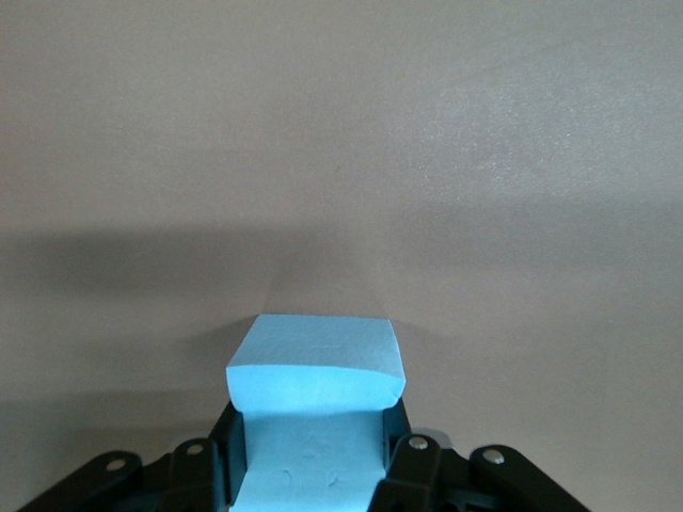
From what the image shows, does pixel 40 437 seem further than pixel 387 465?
Yes

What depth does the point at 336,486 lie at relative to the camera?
0.444 feet

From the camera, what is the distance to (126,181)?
183mm

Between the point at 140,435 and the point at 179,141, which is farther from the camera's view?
the point at 140,435

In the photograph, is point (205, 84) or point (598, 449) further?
point (598, 449)

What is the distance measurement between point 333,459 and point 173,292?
4.20 inches

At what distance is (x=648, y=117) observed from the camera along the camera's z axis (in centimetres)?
17.8

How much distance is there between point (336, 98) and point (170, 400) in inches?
6.35

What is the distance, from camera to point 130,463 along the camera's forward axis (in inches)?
4.19

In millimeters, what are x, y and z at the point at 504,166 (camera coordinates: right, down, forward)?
(71, -40, 181)

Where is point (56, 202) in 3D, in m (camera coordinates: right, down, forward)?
(-0.130, -0.025, 0.184)

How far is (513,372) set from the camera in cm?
19.5

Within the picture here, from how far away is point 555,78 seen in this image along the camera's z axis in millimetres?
176

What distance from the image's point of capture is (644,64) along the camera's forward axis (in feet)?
0.574

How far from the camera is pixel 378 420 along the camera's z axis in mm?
133

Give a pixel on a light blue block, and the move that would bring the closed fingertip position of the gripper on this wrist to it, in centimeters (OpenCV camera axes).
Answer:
(317,373), offset (0.3, -2.3, -3.5)

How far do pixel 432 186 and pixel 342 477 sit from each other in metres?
0.121

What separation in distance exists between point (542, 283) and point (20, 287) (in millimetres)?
242
